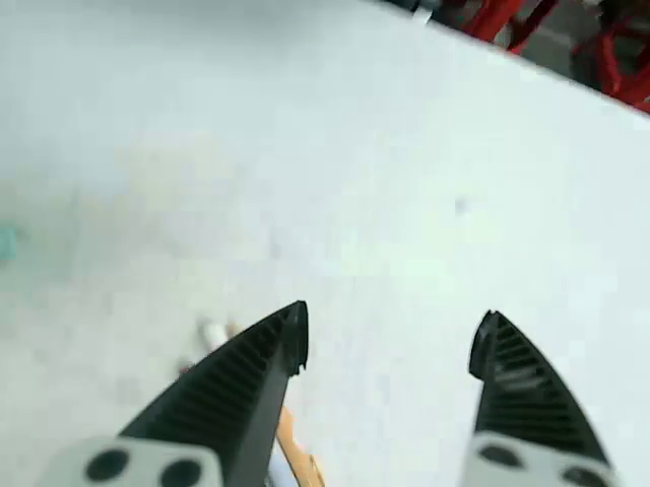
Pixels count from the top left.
The depth of the point at column 35, row 113 is eleven inches.
The distance between the lens and the point at column 565, row 371 is thirteen inches.
The point at column 19, row 355 lies at roughly nine inches from the camera.
